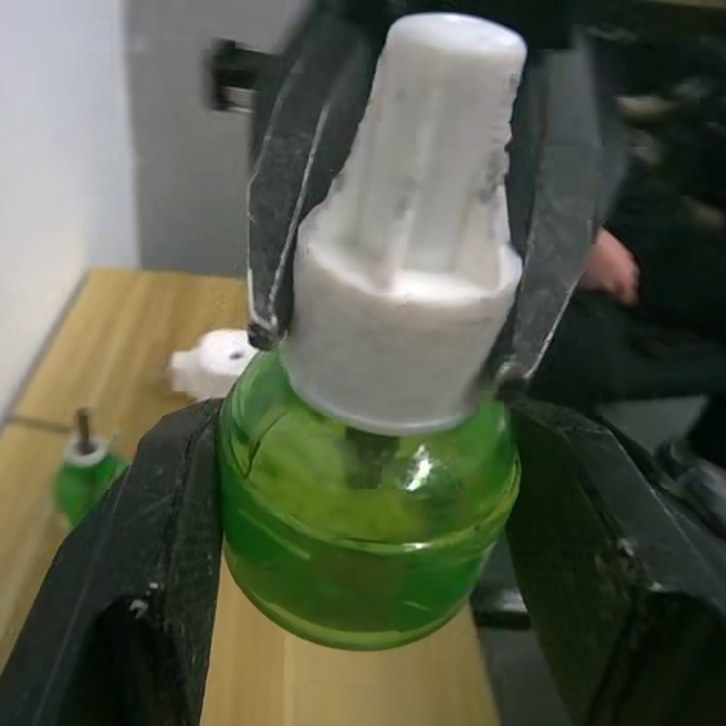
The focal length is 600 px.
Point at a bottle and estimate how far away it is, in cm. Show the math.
Position in the image: (367, 450)
Edge pixels: (366, 649), (374, 77)
Size in the image = sqrt((374 - 366)^2 + (649 - 77)^2) = 572 px
Actual size ≈ 7.0 cm
Depth = focal length * actual size / size in the image = 600 * 7.0 / 572 = 7.3 cm
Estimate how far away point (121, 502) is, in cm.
6.6
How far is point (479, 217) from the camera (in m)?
0.059
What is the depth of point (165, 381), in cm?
44.8
